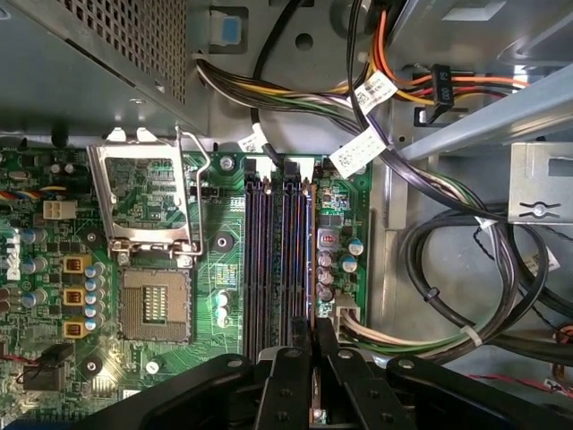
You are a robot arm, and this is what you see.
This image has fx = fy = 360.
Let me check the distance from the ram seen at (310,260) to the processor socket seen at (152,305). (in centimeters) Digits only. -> 9
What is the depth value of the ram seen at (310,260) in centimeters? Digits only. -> 19
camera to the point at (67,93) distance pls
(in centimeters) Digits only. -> 12
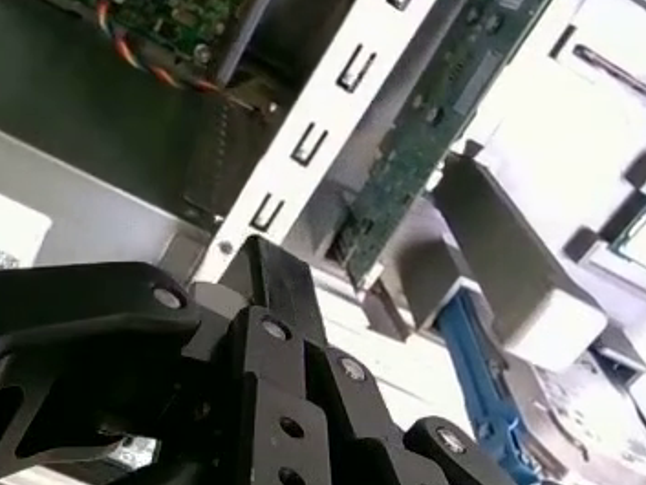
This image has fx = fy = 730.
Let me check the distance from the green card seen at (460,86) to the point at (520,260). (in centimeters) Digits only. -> 7
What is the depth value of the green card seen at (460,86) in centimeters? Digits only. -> 30
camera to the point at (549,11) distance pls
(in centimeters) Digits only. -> 27
